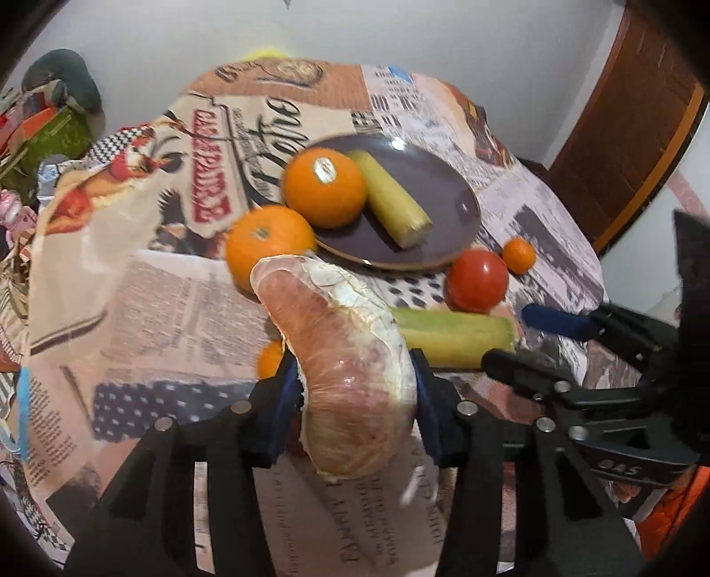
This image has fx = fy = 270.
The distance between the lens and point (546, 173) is 170 centimetres.
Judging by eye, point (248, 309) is 17 centimetres from the camera.
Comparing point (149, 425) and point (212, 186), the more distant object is point (212, 186).
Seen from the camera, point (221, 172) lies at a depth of 25 centimetres.
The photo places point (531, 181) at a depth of 36 centimetres.
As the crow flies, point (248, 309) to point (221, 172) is 17 centimetres.
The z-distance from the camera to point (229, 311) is 17 centimetres.
